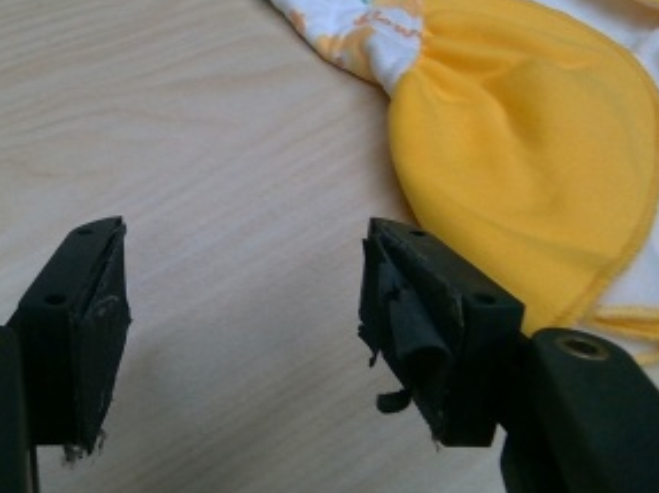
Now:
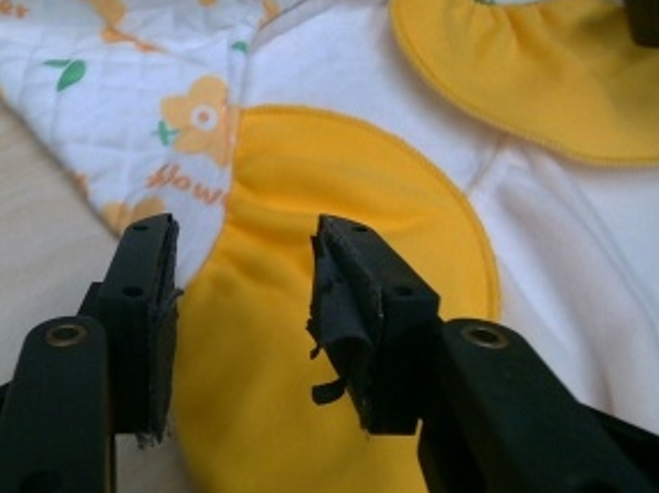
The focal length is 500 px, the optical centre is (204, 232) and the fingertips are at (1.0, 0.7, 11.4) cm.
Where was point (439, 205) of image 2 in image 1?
[602, 54]
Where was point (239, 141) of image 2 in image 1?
[425, 5]
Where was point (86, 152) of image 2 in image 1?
out of view
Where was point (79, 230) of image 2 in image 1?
[293, 57]
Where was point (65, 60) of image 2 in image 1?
out of view
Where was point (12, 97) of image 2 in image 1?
out of view
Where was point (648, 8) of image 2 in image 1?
out of view
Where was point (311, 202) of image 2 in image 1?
[490, 46]
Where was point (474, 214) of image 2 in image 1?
[639, 58]
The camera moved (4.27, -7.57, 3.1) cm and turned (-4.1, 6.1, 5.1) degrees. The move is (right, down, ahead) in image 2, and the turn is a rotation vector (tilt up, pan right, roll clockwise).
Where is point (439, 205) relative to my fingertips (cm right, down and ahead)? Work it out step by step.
Same point in image 1: (602, 54)
Lens distortion: small
Without the rotation = (602, 54) rotated by (4.1, -6.1, -5.1) degrees = (514, -4)
Shift in y = -4 - 205 = -209 px
Pixels from centre = -4 - 232 = -236 px
Depth = (focal length * move down - pixels from centre * move ahead) / shift = (500 * (-7.57) - (-236) * 3.1) / (-209) = (-3785 - (-731.6)) / (-209) = -3053.4 / (-209) = 14.6 cm
Right of the camera = (x - centre x) * depth / focal length = (439 - 204) * 14.6 / 500 = 6.9 cm
Down from the camera = (y - centre y) * depth / focal length = (205 - 232) * 14.6 / 500 = -0.8 cm
From the fingertips = (right, down, depth) - fingertips = (6.9, -0.8, 14.6) - (1.0, 0.7, 11.4) = (5.9, -1.5, 3.2) cm
Between the fingers? no
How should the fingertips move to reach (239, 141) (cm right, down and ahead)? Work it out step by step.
Same point in image 1: (425, 5)
Lens distortion: small
Without the rotation = (425, 5) rotated by (4.1, -6.1, -5.1) degrees = (349, -46)
Shift in y = -46 - 141 = -187 px
Pixels from centre = -46 - 232 = -278 px
Depth = (focal length * move down - pixels from centre * move ahead) / shift = (500 * (-7.57) - (-278) * 3.1) / (-187) = (-3785 - (-861.8)) / (-187) = -2923.2 / (-187) = 15.6 cm
Right of the camera = (x - centre x) * depth / focal length = (239 - 204) * 15.6 / 500 = 1.1 cm
Down from the camera = (y - centre y) * depth / focal length = (141 - 232) * 15.6 / 500 = -2.8 cm
From the fingertips = (right, down, depth) - fingertips = (1.1, -2.8, 15.6) - (1.0, 0.7, 11.4) = (0.1, -3.5, 4.2) cm
Between the fingers? no
